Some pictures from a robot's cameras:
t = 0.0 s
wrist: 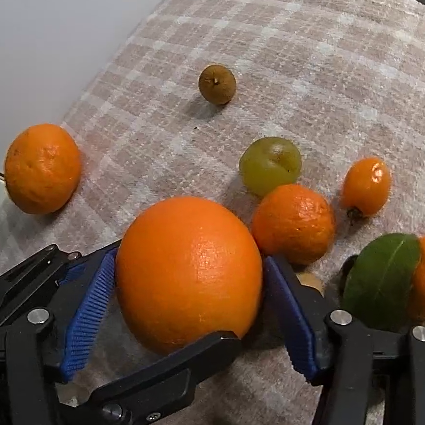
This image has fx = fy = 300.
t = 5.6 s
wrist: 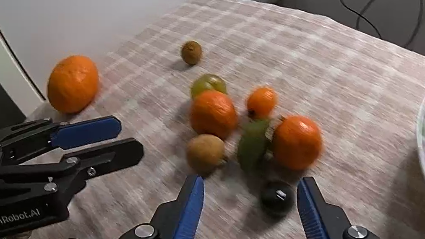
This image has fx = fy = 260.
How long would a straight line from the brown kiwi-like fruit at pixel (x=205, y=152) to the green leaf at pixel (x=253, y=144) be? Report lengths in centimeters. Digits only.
3.6

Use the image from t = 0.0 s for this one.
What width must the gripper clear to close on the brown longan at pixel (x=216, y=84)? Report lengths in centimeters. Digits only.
2.7

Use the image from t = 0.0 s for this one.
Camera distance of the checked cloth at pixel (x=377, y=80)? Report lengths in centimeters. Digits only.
15.1

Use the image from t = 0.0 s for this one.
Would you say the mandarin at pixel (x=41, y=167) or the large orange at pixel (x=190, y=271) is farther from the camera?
mandarin

